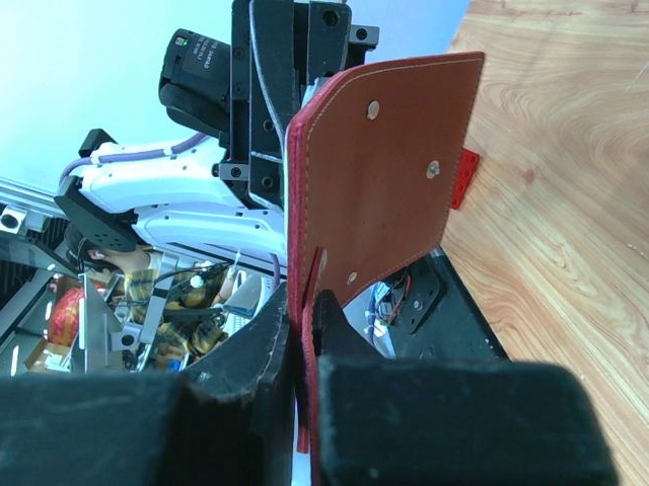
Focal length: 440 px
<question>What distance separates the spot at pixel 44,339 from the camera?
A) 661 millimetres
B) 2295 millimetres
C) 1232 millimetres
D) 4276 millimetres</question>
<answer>D)</answer>
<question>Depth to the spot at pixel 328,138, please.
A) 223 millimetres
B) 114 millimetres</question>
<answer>B)</answer>
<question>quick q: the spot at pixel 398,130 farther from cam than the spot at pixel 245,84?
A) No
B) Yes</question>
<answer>A)</answer>
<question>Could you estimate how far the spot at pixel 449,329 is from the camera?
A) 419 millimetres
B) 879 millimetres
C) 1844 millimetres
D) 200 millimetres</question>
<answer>A)</answer>
